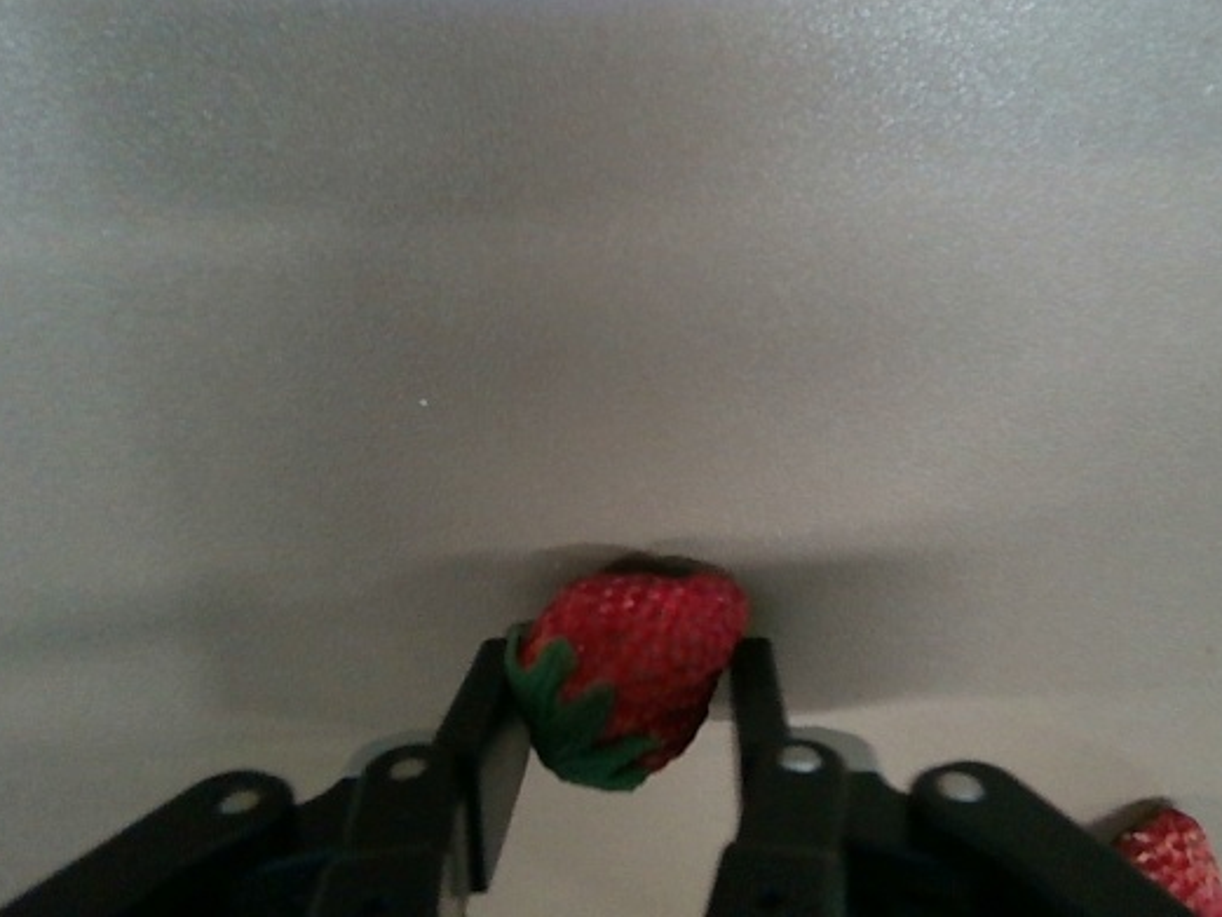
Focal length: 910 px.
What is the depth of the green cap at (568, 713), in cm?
14.0
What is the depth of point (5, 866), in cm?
17.0
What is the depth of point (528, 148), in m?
0.13
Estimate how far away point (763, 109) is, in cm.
12.8
